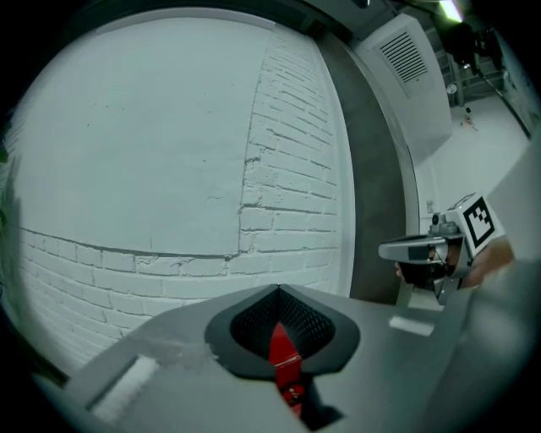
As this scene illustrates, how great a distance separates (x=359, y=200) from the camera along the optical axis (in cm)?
45.2

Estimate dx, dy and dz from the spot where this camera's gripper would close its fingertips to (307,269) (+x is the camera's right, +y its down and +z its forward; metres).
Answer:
(0.109, 0.119, 0.293)

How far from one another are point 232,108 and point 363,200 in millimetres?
564

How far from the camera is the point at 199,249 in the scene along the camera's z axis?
0.906 feet

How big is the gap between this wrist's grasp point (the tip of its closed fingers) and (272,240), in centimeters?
24.7

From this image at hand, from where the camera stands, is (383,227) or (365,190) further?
(365,190)

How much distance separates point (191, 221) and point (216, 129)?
0.256 metres

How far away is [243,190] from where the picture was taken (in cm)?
32.8

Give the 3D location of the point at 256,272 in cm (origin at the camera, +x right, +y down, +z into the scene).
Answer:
(-4.4, 15.1, 33.5)

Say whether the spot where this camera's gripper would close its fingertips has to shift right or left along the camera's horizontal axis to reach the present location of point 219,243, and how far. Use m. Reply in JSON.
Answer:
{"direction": "left", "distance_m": 0.137}

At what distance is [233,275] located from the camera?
31.1 cm

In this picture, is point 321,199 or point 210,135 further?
point 321,199

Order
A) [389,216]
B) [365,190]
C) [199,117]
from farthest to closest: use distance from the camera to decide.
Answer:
[365,190] > [389,216] > [199,117]

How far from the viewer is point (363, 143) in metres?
0.422

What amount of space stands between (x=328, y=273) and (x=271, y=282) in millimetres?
235

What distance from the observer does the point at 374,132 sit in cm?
37.6

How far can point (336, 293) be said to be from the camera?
44.7 centimetres

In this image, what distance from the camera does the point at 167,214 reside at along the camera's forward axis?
24.9cm

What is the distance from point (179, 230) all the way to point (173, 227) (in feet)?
0.051

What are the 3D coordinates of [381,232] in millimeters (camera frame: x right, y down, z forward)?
(385, 49, 369)

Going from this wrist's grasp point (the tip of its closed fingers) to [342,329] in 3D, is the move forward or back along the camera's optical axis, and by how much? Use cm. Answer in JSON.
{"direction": "back", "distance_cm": 6.4}

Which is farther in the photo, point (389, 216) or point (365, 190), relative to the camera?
point (365, 190)

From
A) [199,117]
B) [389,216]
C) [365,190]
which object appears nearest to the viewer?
[199,117]

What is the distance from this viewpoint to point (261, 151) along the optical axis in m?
0.352

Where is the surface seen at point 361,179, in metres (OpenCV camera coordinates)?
(0.360, -0.156, 0.445)

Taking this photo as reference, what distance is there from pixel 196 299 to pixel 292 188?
0.418 metres

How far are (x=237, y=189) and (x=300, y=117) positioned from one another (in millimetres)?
395
